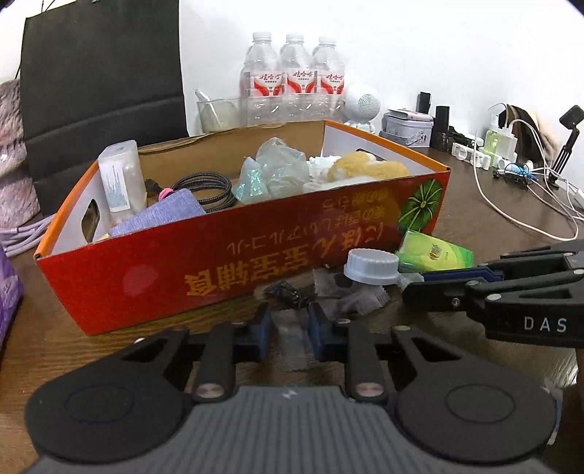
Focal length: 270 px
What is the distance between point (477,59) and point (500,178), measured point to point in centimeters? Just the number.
47.7

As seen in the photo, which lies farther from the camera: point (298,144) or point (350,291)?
point (298,144)

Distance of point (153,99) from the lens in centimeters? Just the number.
29.1

